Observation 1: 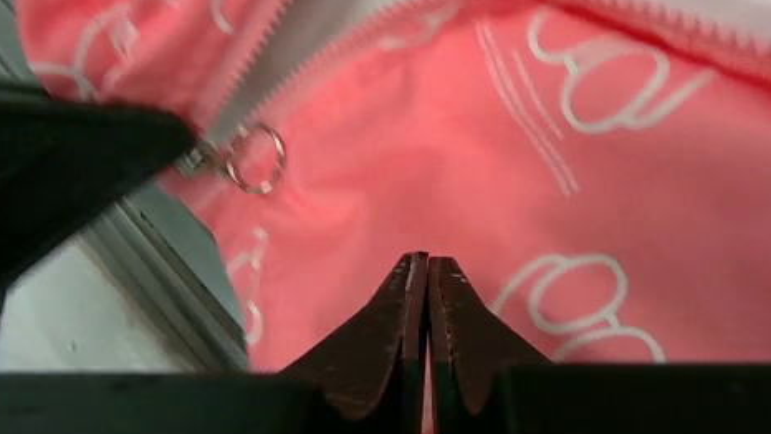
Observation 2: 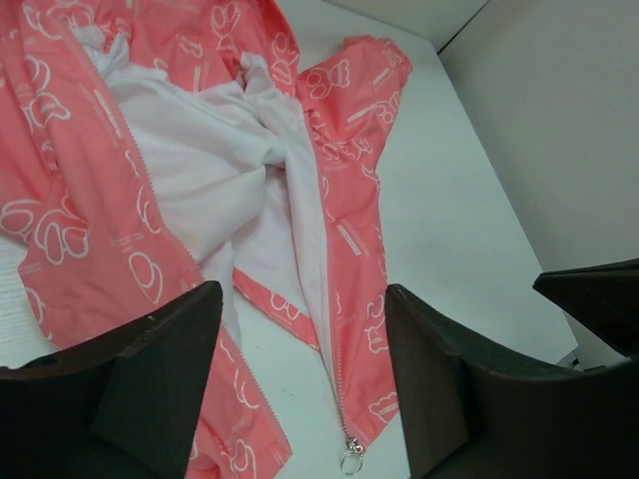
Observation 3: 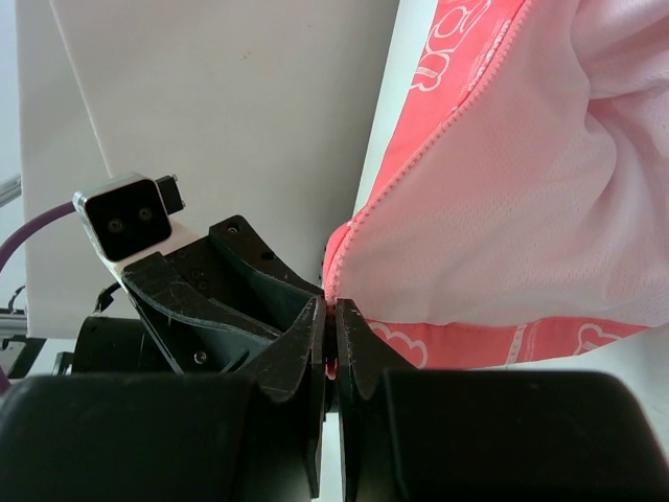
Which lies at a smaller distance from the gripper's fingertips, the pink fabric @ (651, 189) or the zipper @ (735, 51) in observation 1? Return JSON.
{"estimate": "pink fabric"}
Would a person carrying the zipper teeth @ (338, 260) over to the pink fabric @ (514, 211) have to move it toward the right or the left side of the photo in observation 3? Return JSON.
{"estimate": "right"}
